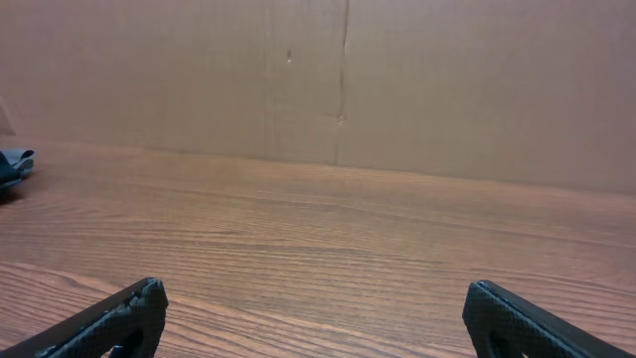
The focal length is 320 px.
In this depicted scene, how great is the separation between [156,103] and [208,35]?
0.193 metres

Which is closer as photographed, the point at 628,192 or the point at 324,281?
the point at 324,281

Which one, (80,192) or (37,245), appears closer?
(37,245)

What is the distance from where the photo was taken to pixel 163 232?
1.438ft

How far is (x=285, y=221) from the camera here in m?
0.466

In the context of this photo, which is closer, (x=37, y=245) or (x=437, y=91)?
(x=37, y=245)

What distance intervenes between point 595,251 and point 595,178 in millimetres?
220

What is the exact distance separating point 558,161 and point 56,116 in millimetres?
1056

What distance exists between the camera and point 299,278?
36.0 centimetres

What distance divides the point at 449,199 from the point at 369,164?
0.168m

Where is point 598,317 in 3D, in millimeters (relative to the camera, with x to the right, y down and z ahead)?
(277, 137, 312)

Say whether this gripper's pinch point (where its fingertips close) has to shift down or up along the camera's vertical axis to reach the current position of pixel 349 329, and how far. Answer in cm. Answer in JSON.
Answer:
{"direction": "down", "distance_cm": 10.7}

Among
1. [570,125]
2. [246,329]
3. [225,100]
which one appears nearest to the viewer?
[246,329]

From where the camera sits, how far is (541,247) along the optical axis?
16.28 inches

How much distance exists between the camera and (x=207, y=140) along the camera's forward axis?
27.13 inches

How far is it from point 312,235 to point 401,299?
0.484 ft

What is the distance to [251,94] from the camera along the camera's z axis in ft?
2.059

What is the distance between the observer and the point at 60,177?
59.4cm

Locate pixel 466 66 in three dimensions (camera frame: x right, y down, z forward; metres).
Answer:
(0.250, -0.184, 0.529)

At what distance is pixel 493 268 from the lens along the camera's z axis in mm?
376

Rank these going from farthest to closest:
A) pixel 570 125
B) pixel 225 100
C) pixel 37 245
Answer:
pixel 225 100, pixel 570 125, pixel 37 245

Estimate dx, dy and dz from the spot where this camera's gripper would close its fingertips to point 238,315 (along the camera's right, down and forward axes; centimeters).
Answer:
(-7.5, 10.0, 21.8)

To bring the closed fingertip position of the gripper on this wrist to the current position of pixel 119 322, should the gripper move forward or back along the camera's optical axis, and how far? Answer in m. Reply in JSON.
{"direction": "back", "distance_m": 0.021}

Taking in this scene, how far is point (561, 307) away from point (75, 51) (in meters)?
0.918

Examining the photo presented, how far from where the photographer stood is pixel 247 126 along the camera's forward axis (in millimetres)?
656

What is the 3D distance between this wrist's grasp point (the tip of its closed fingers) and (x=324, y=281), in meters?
0.273

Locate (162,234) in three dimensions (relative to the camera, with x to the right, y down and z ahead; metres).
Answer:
(-0.206, 0.076, 0.434)
